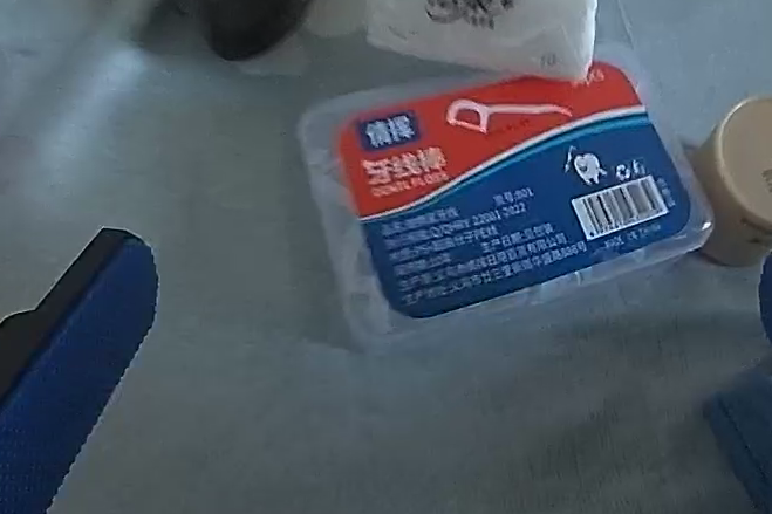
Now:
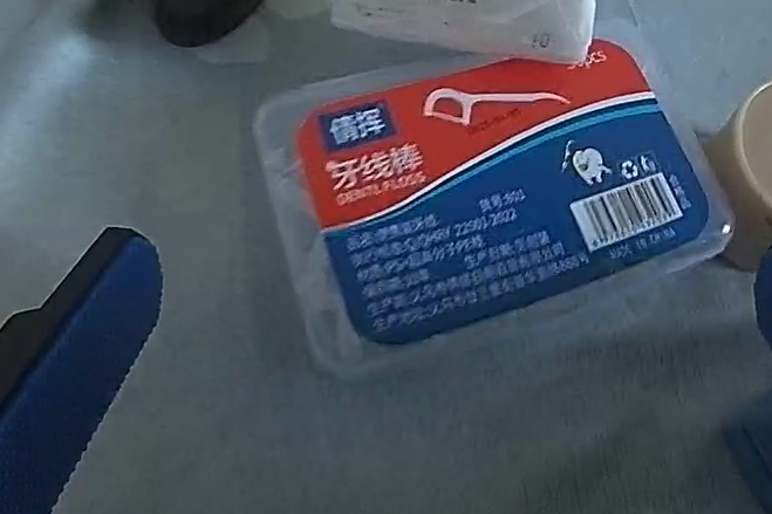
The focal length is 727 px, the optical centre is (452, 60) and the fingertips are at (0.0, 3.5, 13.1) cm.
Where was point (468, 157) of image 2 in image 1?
[484, 159]
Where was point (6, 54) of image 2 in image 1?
[62, 63]
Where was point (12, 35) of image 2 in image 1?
[68, 46]
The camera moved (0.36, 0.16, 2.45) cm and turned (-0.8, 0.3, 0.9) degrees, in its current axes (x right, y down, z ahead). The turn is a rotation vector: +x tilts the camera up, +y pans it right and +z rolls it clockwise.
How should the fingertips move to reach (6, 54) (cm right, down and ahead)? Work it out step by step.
In image 1: (62, 63)
Lens distortion: too large to triangulate
Depth by eye ≈ 17.6 cm
Right of the camera ≈ -12.5 cm
Down from the camera ≈ -0.2 cm
From the fingertips = (right, down, depth) − fingertips = (-12.5, -0.2, 17.6) − (0.0, 3.5, 13.1) = (-12.5, -3.7, 4.5) cm
Is that point where the fingertips would close? no
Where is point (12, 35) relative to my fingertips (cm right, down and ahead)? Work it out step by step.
In image 1: (68, 46)
Lens distortion: too large to triangulate
Depth by eye ≈ 17.9 cm
Right of the camera ≈ -12.5 cm
Down from the camera ≈ -0.7 cm
From the fingertips = (right, down, depth) − fingertips = (-12.5, -0.7, 17.9) − (0.0, 3.5, 13.1) = (-12.5, -4.2, 4.8) cm
Is that point where the fingertips would close? no
